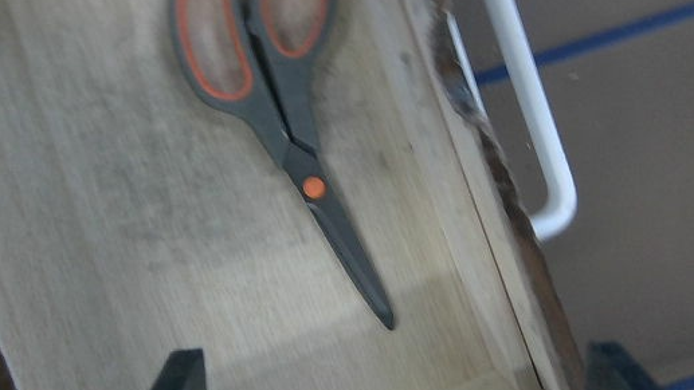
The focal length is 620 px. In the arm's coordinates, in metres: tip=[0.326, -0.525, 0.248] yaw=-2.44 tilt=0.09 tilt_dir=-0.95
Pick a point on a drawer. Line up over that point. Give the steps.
Drawer: pixel (108, 224)
Going straight down, the gripper lands at: (370, 249)
Offset right in the picture: about -0.121 m
Offset up in the picture: about 0.017 m
Picture right, in the arm's axes = (cos(yaw), sin(yaw)) = (cos(-2.44), sin(-2.44)) = (-0.764, -0.645)
Picture up, in the arm's axes = (-sin(yaw), cos(yaw)) = (0.645, -0.764)
Move = offset right * picture right + offset up * picture up = -0.121 * (-0.764, -0.645) + 0.017 * (0.645, -0.764) = (0.103, 0.065) m
New position = tip + move = (0.326, -0.525) + (0.103, 0.065) = (0.429, -0.460) m
Distance to move = sqrt(0.103^2 + 0.065^2) = 0.122 m
Lined up before the move (within 0.02 m)? 0.122 >= 0.02, so no
